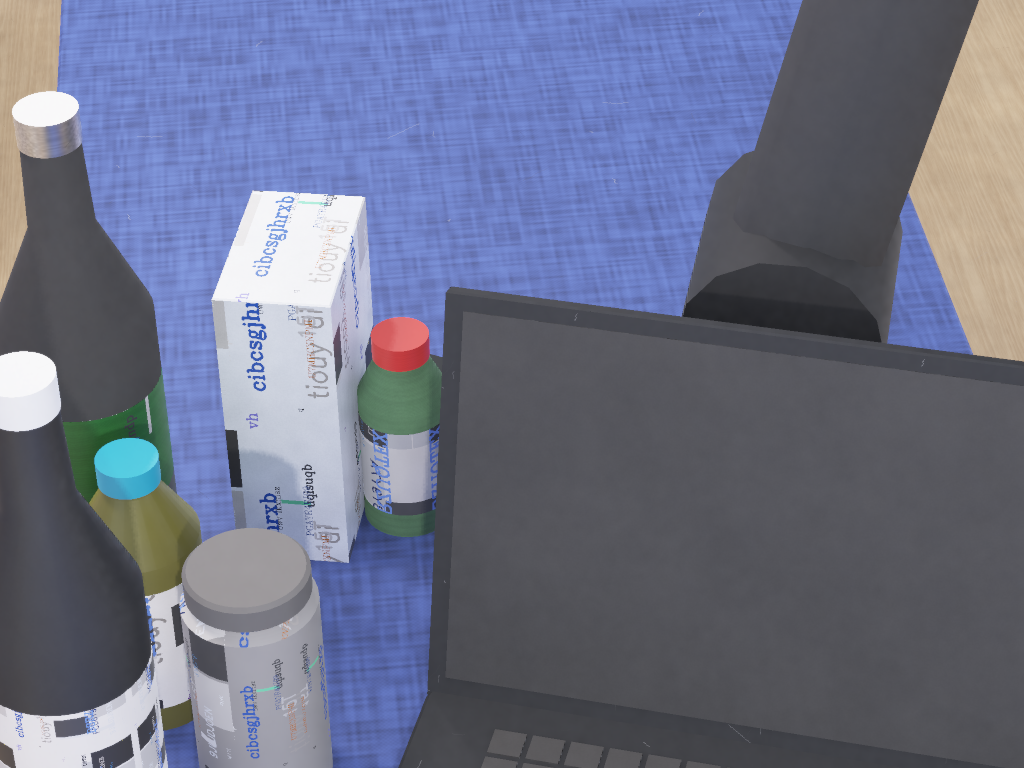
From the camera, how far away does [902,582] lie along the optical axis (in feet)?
4.202

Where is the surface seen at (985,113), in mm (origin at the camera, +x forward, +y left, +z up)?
(3318, -569, 325)

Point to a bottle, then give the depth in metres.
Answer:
(400,429), 1.429 metres

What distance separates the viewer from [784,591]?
129.7 cm

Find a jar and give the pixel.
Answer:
[255,653]

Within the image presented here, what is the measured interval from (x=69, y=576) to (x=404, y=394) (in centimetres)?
32.6

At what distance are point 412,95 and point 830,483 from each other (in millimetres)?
642

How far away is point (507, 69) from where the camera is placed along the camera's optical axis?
1854 millimetres

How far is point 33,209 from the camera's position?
127.1 centimetres

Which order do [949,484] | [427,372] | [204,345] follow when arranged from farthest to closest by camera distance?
1. [204,345]
2. [427,372]
3. [949,484]

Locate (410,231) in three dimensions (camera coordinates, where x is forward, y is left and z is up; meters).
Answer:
(1.703, 0.063, 0.094)

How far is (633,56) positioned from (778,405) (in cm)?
64.3

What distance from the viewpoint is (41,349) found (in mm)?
1292

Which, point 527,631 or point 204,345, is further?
point 204,345

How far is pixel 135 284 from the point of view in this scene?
1.312 metres

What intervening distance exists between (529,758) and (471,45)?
2.274 ft

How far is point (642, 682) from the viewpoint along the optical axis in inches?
52.41

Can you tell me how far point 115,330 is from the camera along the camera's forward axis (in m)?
1.297

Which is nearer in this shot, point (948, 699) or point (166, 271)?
point (948, 699)
